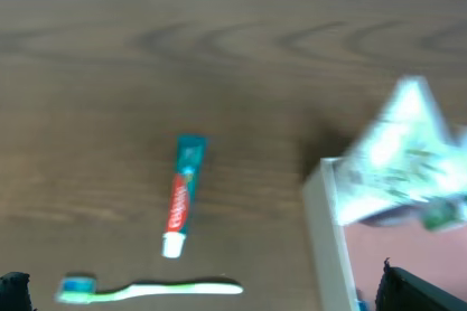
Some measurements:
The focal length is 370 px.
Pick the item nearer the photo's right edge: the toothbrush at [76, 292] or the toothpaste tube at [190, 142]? the toothpaste tube
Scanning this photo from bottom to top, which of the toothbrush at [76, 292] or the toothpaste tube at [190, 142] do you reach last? the toothpaste tube
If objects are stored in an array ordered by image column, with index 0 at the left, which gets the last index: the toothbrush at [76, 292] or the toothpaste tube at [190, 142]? the toothpaste tube
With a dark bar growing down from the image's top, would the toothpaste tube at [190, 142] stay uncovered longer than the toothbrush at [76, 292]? no
